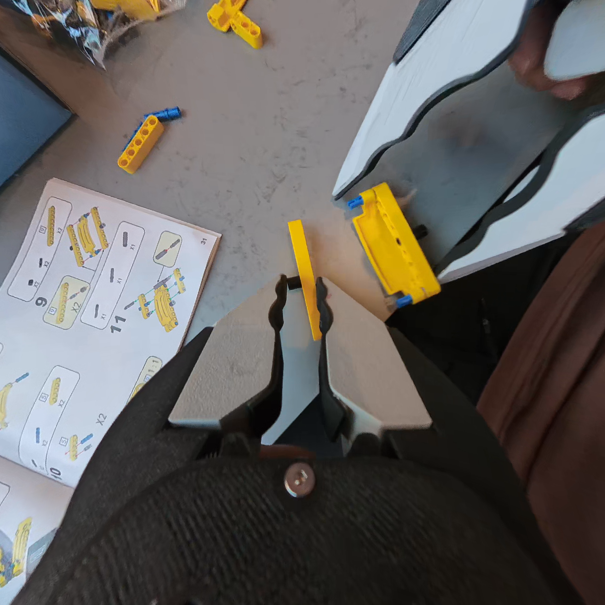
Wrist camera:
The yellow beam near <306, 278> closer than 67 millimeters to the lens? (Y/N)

N

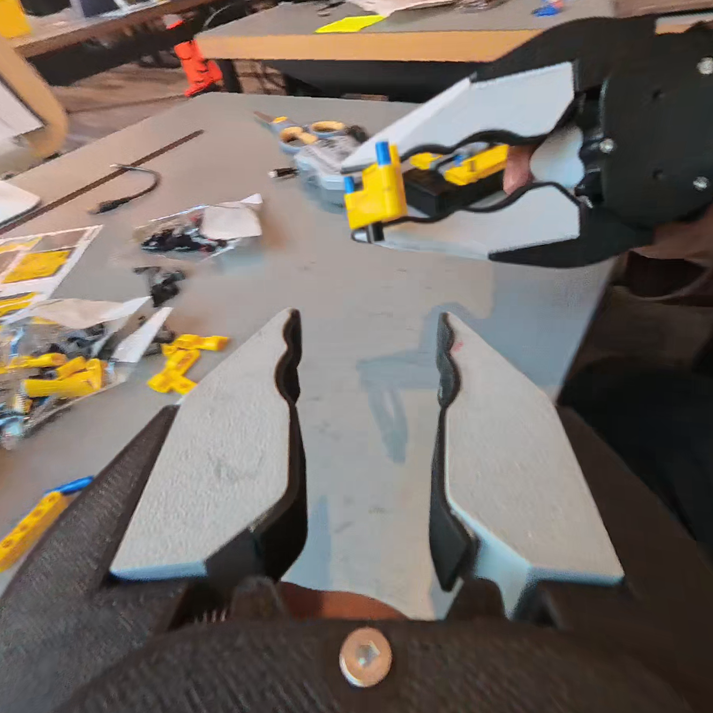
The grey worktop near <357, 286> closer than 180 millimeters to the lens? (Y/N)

N

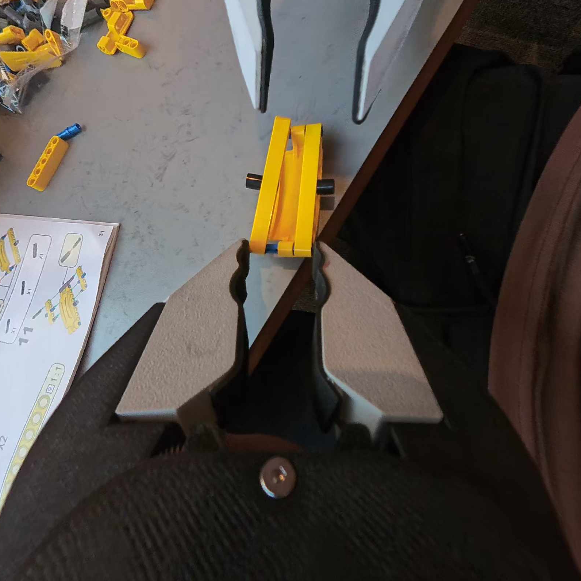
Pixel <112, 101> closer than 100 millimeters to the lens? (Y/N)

N

